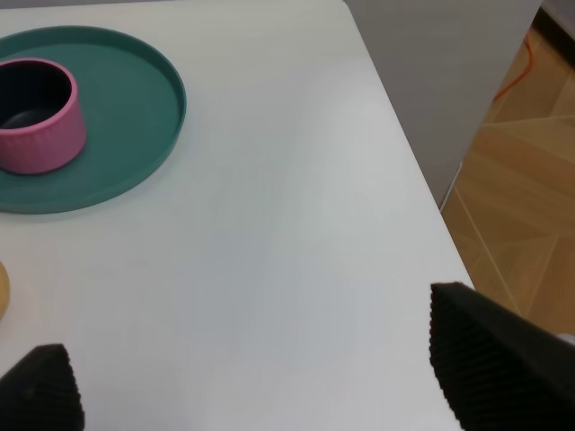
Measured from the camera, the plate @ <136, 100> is 502 millimetres away.
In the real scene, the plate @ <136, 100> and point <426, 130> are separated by 544 millimetres, point to point.
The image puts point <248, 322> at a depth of 366 millimetres.
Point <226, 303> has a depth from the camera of 375 millimetres.
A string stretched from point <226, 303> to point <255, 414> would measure 79 millimetres.
